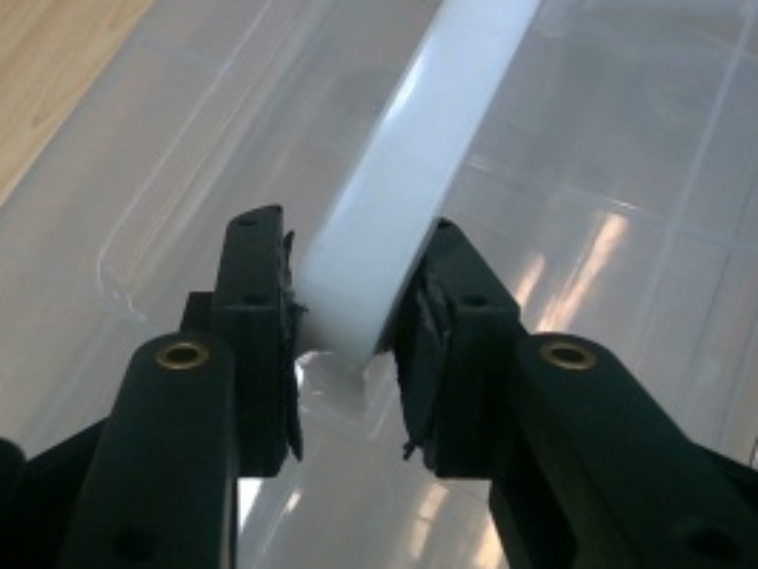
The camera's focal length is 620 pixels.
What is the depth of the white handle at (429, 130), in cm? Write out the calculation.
Real span ≈ 1.4 cm
Opposite edges: (387, 110), (467, 148)
Span in the image = √((467 - 387)² + (148 - 110)²) = 89 px
Distance = focal length · real span / span in the image = 620 · 1.4 / 89 = 9.8 cm
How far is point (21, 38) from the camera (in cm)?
36.5
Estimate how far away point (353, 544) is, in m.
0.29
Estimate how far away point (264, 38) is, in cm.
37.1
